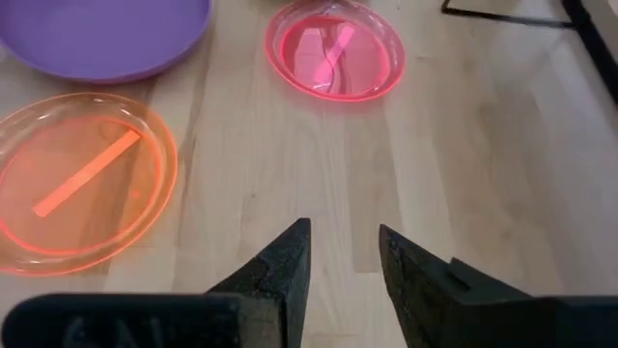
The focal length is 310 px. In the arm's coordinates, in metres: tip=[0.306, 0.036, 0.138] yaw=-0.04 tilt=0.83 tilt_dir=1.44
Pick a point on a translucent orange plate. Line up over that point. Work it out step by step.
Translucent orange plate: at (89, 162)
Where the gripper would land: (306, 286)
Offset right in the image ≈ -0.184 m
Offset up in the image ≈ 0.094 m
Image right, in the arm's axes = (cos(yaw), sin(yaw)) = (cos(-0.04), sin(-0.04)) = (0.999, -0.040)
Image up, in the arm's axes = (-sin(yaw), cos(yaw)) = (0.040, 0.999)
Move = offset right × image right + offset up × image up = -0.184 × (0.999, -0.040) + 0.094 × (0.040, 0.999) = (-0.180, 0.101) m
Goal = tip + move = (0.306, 0.036) + (-0.180, 0.101) = (0.126, 0.137) m
Distance to move = √((-0.180)² + 0.101²) = 0.206 m
Lined up to begin with (within 0.02 m)? 0.206 ≥ 0.02, so no
